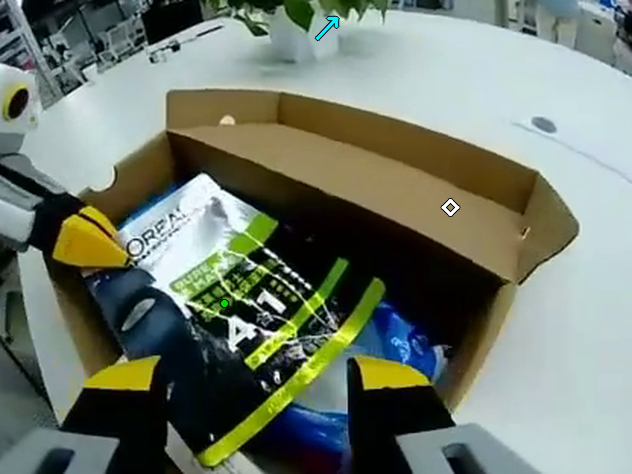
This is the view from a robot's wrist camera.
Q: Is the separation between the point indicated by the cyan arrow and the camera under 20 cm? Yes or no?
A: No.
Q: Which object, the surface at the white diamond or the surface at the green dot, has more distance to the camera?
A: The surface at the white diamond.
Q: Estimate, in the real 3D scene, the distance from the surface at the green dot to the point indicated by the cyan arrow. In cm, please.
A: 61.0 cm.
